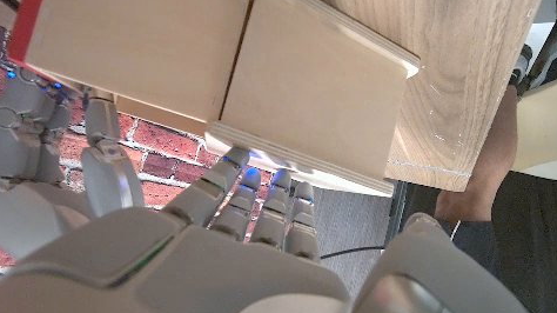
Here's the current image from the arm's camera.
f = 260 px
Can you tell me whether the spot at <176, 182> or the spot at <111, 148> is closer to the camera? The spot at <111, 148>
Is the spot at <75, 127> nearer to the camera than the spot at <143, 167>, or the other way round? The spot at <75, 127>
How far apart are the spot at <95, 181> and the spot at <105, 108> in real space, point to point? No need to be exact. About 5 centimeters
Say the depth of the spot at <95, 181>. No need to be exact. About 20 centimeters
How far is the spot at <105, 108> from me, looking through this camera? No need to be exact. About 20 centimeters
